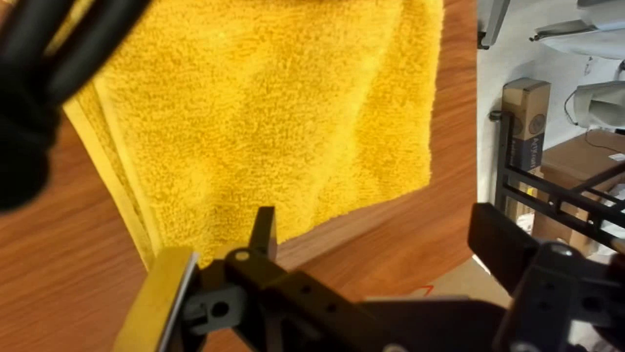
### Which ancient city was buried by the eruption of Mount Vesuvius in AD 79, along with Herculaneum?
The city of Pompeii was buried by that eruption.

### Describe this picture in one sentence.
A yellow cloth lies on a reddish-brown wooden surface, with dark gripper parts at the edges and cardboard boxes in the background at the right.

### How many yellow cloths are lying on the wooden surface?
Just one.

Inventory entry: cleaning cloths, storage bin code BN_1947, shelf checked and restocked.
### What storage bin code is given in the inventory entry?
The storage bin code is BN_1947.

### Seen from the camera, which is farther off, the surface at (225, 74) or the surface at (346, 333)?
the surface at (225, 74)

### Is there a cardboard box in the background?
Yes, there is cardboard in the background on the right side.

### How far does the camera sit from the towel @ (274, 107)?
18.1 cm

